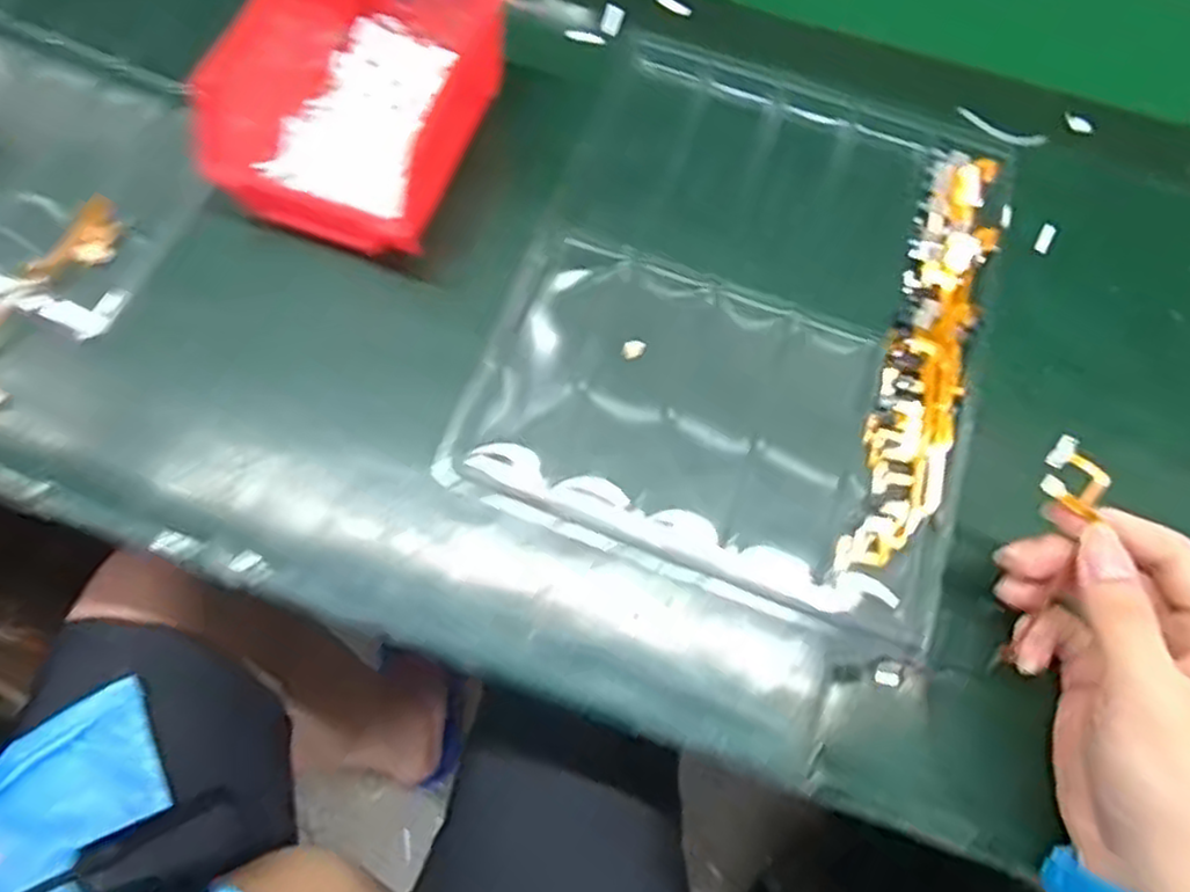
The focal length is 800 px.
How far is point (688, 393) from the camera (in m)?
0.382
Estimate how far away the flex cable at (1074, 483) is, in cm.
30.4
